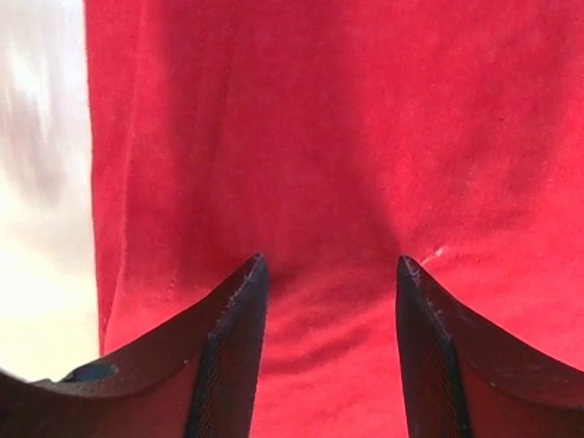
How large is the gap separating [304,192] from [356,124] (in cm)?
2.2

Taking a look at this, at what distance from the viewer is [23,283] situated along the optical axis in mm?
151

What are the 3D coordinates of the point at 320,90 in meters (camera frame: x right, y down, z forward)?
(0.007, -0.029, 0.124)

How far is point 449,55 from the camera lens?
0.401 ft

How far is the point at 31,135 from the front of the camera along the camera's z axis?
130mm

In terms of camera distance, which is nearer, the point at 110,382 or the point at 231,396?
the point at 110,382

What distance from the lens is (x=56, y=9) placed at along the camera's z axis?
11.6 cm

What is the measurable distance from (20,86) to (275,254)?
0.07m

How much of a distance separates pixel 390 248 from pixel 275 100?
0.166 ft

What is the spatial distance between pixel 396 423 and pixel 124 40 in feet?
0.46

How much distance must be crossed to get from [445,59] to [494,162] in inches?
1.17

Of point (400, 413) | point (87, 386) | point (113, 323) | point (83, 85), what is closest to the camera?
point (87, 386)

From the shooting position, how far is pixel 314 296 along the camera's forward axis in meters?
0.15

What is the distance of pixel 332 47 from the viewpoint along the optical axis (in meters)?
0.12

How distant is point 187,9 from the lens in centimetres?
11.5

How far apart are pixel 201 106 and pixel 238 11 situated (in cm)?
2.3

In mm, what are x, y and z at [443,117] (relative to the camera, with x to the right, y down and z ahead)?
(37, -24, 129)

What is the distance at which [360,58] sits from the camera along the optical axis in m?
0.12

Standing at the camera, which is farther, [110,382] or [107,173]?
[107,173]

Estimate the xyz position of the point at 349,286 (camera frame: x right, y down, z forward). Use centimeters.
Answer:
(1.6, 1.8, 15.1)

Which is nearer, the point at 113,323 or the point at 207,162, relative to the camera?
the point at 207,162

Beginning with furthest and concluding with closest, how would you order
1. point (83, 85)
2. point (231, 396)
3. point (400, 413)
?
point (400, 413) → point (83, 85) → point (231, 396)

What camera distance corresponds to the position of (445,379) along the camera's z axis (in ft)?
0.28
